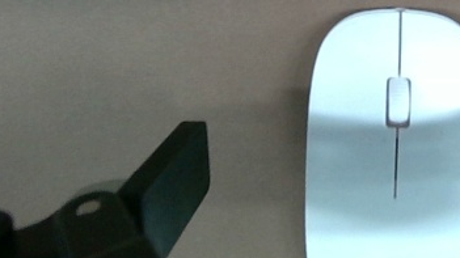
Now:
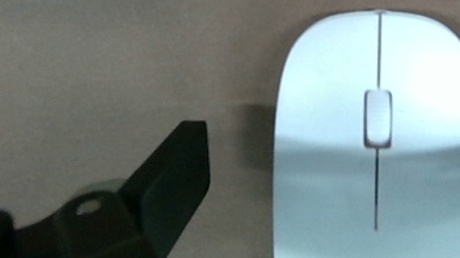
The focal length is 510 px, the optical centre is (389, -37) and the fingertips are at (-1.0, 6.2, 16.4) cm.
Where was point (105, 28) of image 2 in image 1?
[156, 20]
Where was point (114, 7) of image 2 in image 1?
[164, 2]
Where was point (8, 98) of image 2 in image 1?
[69, 81]
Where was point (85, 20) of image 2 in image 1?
[138, 13]
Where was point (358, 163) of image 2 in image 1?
[381, 139]
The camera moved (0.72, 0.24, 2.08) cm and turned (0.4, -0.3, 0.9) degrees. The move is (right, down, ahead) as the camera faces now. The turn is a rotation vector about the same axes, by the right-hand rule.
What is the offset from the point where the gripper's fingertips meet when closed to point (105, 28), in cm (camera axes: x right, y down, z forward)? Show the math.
Match in image 1: (156, 20)
Lens distortion: small
Without the rotation = (156, 20) rotated by (-0.4, 0.3, -0.9) degrees = (160, 27)
Shift in x = 160 - 105 = 55 px
Pixels from centre = 160 - 389 = -229 px
Depth = (focal length · move right - pixels from centre · move ahead) / shift = (510 · 0.72 - (-229) · 2.08) / 55 = (367.2 - (-476.32)) / 55 = 843.52 / 55 = 15.3 cm
Right of the camera = (x - centre x) · depth / focal length = (105 - 389) · 15.3 / 510 = -8.5 cm
Down from the camera = (y - centre y) · depth / focal length = (28 - (-37)) · 15.3 / 510 = 1.9 cm
From the fingertips = (right, down, depth) - fingertips = (-8.5, 1.9, 15.3) - (-1.0, 6.2, 16.4) = (-7.5, -4.3, -1.1) cm
If I closed now, would that point be between the fingertips? no
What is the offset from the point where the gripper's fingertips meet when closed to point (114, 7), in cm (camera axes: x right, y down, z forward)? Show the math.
Match in image 1: (164, 2)
Lens distortion: small
Without the rotation = (164, 2) rotated by (-0.4, 0.3, -0.9) degrees = (168, 9)
Shift in x = 168 - 114 = 54 px
Pixels from centre = 168 - 389 = -221 px
Depth = (focal length · move right - pixels from centre · move ahead) / shift = (510 · 0.72 - (-221) · 2.08) / 54 = (367.2 - (-459.68)) / 54 = 826.88 / 54 = 15.3 cm
Right of the camera = (x - centre x) · depth / focal length = (114 - 389) · 15.3 / 510 = -8.2 cm
Down from the camera = (y - centre y) · depth / focal length = (7 - (-37)) · 15.3 / 510 = 1.3 cm
From the fingertips = (right, down, depth) - fingertips = (-8.2, 1.3, 15.3) - (-1.0, 6.2, 16.4) = (-7.2, -4.9, -1.1) cm
If I closed now, would that point be between the fingertips? no
